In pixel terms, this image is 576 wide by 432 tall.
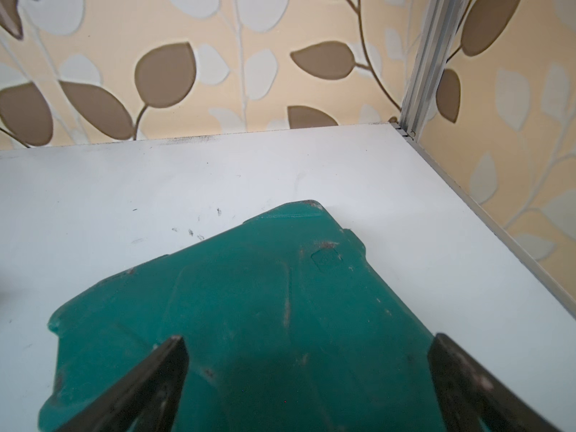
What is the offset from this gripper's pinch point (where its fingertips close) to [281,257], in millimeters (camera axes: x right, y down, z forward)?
(-11, -20, 85)

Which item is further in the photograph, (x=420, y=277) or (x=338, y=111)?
(x=338, y=111)

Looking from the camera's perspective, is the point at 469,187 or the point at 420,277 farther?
the point at 469,187

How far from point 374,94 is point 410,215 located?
11.56 inches

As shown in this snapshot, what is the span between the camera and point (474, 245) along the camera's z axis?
0.846ft

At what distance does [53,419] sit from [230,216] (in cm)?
19.3

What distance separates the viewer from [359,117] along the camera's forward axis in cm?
49.4

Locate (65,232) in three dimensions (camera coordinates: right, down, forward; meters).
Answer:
(-0.242, 0.016, 0.282)

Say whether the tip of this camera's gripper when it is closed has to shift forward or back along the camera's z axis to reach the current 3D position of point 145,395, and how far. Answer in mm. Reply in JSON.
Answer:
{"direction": "back", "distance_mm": 18}

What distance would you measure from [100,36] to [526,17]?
530mm

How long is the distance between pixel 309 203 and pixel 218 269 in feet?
0.34

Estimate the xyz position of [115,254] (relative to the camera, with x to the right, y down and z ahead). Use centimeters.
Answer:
(-17.2, 3.6, 25.7)

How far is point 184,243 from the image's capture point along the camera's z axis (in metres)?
0.26

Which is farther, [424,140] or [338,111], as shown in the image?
[338,111]

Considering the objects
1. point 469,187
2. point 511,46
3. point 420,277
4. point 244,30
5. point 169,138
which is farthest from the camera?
point 169,138

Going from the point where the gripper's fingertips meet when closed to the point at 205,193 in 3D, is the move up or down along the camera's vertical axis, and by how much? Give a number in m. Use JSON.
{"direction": "up", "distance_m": 0.076}

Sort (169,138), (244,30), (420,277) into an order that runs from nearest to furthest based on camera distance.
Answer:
1. (420,277)
2. (244,30)
3. (169,138)

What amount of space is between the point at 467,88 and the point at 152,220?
0.44 meters

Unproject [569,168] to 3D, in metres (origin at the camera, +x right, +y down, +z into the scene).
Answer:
(0.265, -0.041, 0.208)

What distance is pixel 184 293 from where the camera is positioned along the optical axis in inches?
6.36

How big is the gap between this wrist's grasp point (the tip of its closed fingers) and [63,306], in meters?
0.15

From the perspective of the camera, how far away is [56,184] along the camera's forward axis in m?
0.35

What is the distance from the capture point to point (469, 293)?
0.21 metres

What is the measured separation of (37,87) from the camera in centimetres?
37.5

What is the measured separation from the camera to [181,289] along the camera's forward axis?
0.536ft

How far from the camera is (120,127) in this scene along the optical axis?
429 millimetres

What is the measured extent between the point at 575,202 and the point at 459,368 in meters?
0.26
